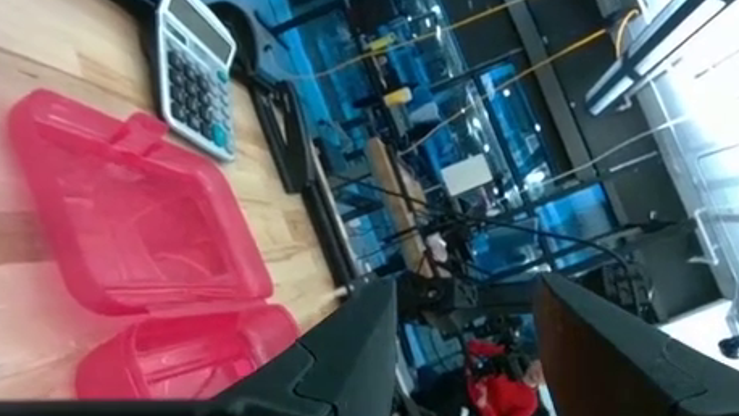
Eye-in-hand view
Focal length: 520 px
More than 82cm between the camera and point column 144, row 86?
no

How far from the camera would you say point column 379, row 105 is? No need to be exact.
358cm

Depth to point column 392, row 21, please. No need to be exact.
370cm

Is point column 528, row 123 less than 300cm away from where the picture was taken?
no

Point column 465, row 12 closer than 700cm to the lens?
yes

